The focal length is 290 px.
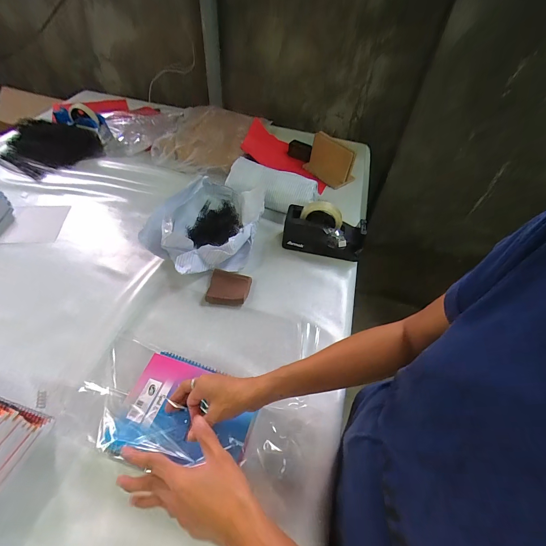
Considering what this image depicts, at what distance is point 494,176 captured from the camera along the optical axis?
121.6 cm

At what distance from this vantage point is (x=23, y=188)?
33.48 inches

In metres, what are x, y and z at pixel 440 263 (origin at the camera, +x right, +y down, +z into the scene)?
(0.965, -0.057, 1.652)

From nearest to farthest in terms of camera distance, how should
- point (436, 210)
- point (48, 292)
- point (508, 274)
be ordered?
1. point (508, 274)
2. point (48, 292)
3. point (436, 210)

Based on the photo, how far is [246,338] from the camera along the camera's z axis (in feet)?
1.952

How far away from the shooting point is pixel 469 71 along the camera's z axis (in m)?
0.921

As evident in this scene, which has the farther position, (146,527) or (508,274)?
(146,527)

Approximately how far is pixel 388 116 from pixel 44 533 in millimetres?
1387

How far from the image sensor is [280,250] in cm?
74.9

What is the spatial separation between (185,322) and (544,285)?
0.566m

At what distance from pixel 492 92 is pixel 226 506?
1443 mm

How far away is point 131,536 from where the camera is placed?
39.6 centimetres

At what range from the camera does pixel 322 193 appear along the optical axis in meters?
0.968

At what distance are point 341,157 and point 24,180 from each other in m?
1.045

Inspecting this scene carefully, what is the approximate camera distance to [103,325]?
608mm

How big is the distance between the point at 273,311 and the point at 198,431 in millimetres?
333

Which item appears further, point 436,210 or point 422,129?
point 436,210

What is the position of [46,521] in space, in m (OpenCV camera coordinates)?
(-0.315, 0.344, 0.397)

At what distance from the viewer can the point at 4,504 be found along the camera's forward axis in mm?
404

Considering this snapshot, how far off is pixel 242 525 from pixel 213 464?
58 mm

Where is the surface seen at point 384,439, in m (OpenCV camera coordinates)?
(0.120, 0.178, 0.307)

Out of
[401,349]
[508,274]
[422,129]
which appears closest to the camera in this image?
[508,274]

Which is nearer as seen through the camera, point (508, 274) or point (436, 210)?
point (508, 274)
